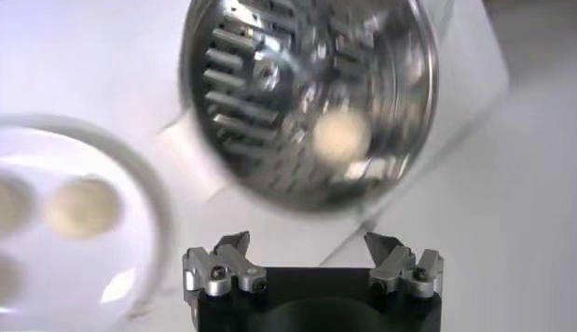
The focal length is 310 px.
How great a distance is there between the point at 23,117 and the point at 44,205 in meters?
0.12

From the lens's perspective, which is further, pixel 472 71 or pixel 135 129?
pixel 472 71

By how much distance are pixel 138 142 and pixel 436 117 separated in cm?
59.3

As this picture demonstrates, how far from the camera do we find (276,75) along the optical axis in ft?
1.26

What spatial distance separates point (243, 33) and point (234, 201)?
275 mm

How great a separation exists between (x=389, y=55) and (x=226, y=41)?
0.23m

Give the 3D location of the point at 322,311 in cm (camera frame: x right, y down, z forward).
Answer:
(1.4, 6.2, 12.9)

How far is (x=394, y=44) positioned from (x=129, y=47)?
0.39 meters

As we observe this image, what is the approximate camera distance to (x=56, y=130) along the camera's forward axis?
432mm

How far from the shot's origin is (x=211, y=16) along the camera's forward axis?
344mm

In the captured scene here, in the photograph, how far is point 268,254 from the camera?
55.4cm

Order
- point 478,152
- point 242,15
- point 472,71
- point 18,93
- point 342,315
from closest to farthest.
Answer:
point 342,315 < point 242,15 < point 18,93 < point 478,152 < point 472,71

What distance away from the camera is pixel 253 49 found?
0.37 m

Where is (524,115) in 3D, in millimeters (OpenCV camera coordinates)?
(433, -93, 546)

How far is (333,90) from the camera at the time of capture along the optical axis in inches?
15.91

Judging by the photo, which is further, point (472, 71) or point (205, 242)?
point (472, 71)

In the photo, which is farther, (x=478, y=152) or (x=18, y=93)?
(x=478, y=152)

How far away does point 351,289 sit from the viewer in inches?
5.79

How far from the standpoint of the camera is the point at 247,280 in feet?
0.48

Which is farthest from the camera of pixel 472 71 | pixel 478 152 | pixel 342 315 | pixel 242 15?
pixel 472 71

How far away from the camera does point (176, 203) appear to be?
0.49m

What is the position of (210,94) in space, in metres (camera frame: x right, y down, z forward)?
(-0.092, -0.084, 0.361)

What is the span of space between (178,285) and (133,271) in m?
0.07
